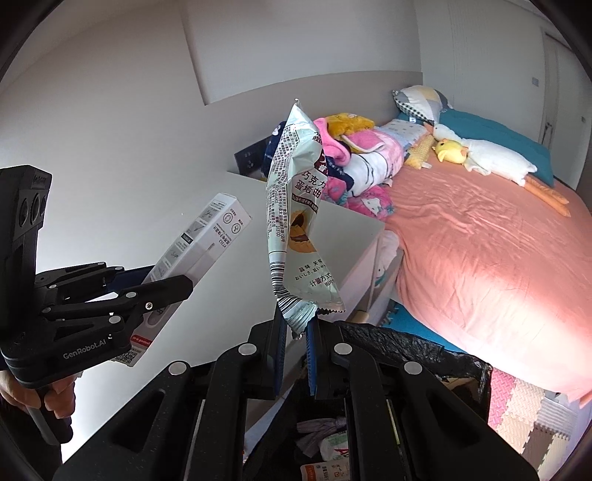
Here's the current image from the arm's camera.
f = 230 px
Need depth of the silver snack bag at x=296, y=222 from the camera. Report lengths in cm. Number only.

12

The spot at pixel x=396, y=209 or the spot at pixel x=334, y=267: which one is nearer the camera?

spot at pixel x=334, y=267

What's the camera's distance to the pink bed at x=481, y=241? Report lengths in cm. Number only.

65

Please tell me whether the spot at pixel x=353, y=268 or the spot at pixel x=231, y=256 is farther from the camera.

spot at pixel x=231, y=256

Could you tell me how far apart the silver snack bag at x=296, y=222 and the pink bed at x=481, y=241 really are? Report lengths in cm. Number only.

87

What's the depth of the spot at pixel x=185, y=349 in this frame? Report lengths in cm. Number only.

27

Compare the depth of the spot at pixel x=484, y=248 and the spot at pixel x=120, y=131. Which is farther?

spot at pixel x=484, y=248

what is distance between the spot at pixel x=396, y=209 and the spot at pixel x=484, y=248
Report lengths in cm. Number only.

39

